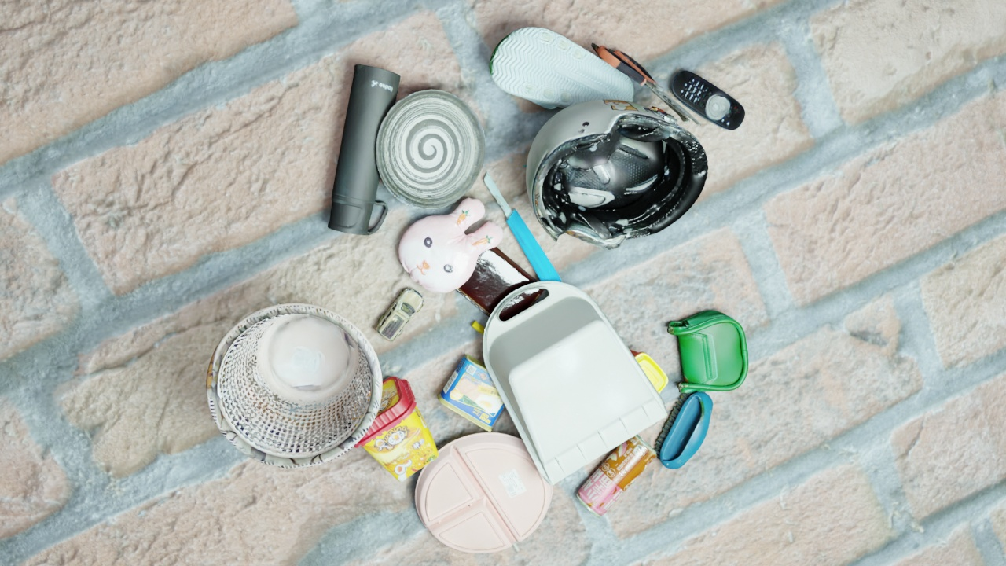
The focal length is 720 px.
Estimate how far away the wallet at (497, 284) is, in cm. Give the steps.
Edges: (514, 261), (477, 306)
Actual size across the view ≈ 9.4 cm
Apparent size = √((514 − 477)² + (306 − 261)²) = 58 px
Depth = focal length × actual size ÷ apparent size = 720 × 9.4 ÷ 58 = 116.7 cm
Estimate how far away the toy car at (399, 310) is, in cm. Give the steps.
Edges: (417, 291), (381, 336)
Actual size across the view ≈ 9.1 cm
Apparent size = √((417 − 381)² + (336 − 291)²) = 58 px
Depth = focal length × actual size ÷ apparent size = 720 × 9.1 ÷ 58 = 113.0 cm
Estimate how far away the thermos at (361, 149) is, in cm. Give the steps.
Edges: (377, 67), (355, 234)
Actual size across the view ≈ 25.3 cm
Apparent size = √((377 − 355)² + (234 − 67)²) = 168 px
Depth = focal length × actual size ÷ apparent size = 720 × 25.3 ÷ 168 = 108.4 cm
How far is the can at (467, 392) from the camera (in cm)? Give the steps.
Edges: (450, 375), (503, 408)
Actual size across the view ≈ 10.1 cm
Apparent size = √((503 − 450)² + (408 − 375)²) = 62 px
Depth = focal length × actual size ÷ apparent size = 720 × 10.1 ÷ 62 = 117.3 cm
